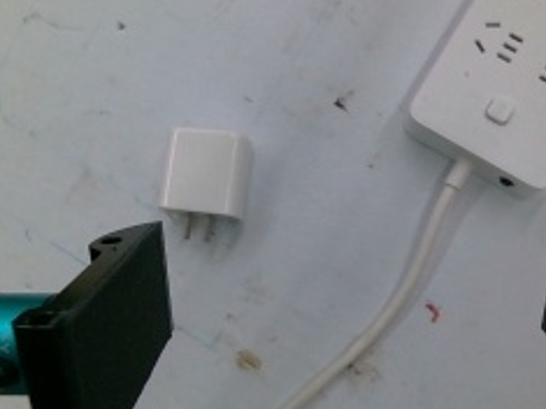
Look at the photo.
Relative to the white cube-shaped plug adapter, which way is the power strip in the photo: right or left? right
Is the white cube-shaped plug adapter over 2 centimetres wide? Yes or no? yes
To reach the power strip in this image, which way should the white cube-shaped plug adapter go vertically? up
